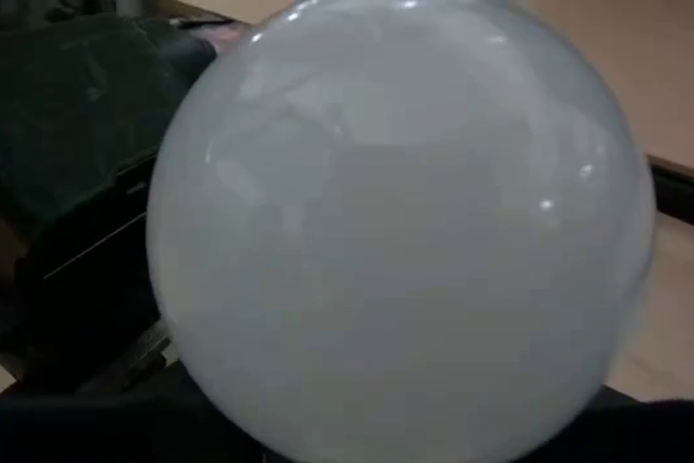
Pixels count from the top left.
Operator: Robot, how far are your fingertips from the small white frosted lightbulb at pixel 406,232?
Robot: About 64 mm straight-line.
